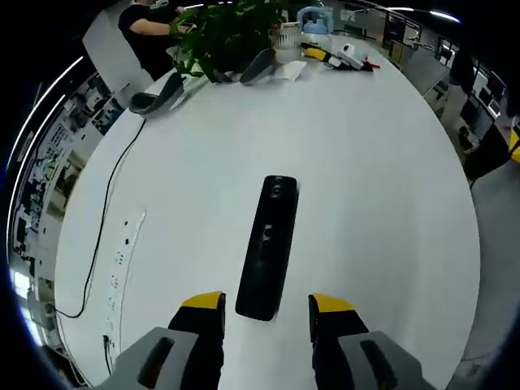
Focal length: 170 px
Would the long black remote control make it through a 0.019 m-wide passage? Return a boolean.

False

Let me know the depth of the long black remote control. No need to be exact.

0.14 m.

